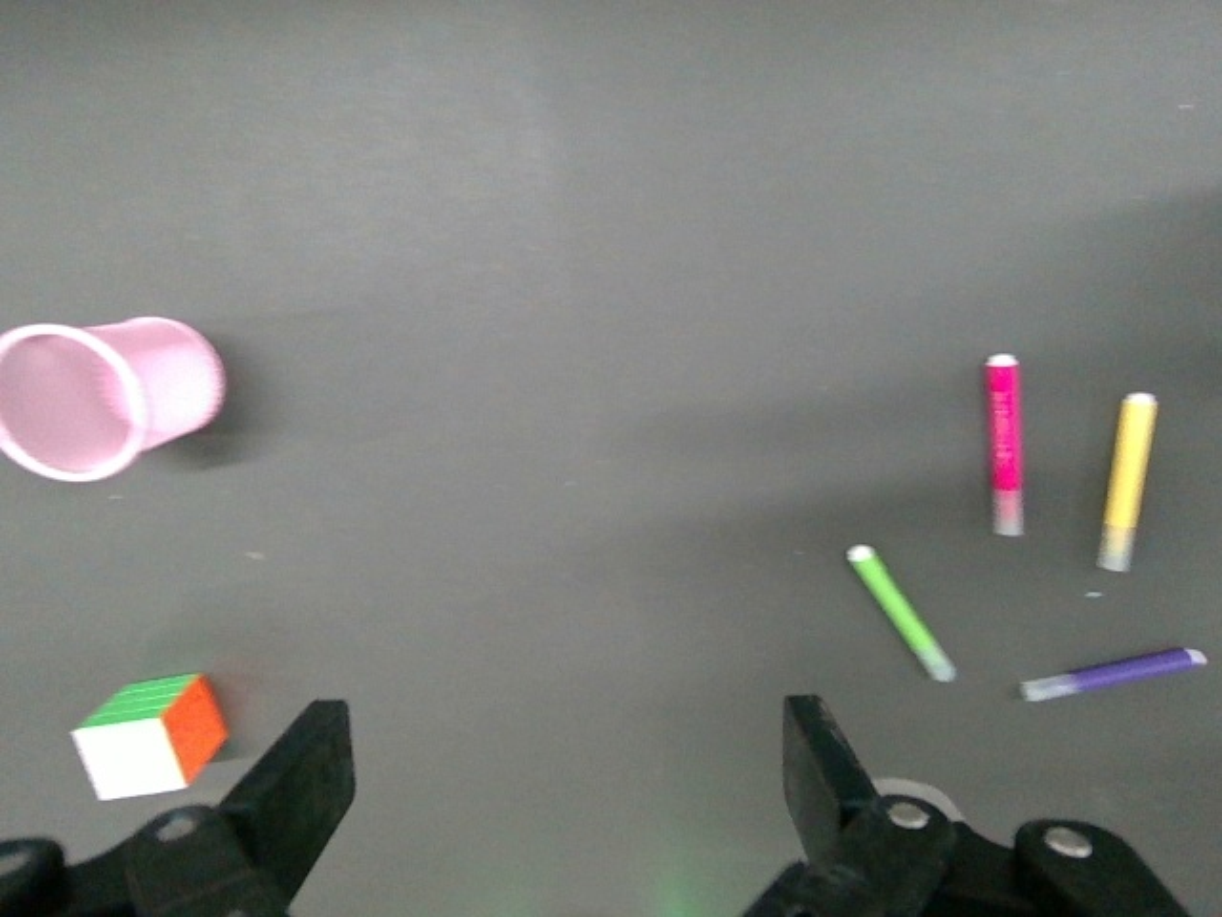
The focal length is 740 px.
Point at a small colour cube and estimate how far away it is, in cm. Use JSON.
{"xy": [147, 734], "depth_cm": 51.6}
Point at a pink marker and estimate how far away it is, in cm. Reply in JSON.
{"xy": [1003, 440], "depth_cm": 51.5}
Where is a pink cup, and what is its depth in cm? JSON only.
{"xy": [105, 396], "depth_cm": 47.9}
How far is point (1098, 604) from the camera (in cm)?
55.6
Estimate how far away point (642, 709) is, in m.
0.577
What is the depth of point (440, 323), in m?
0.495
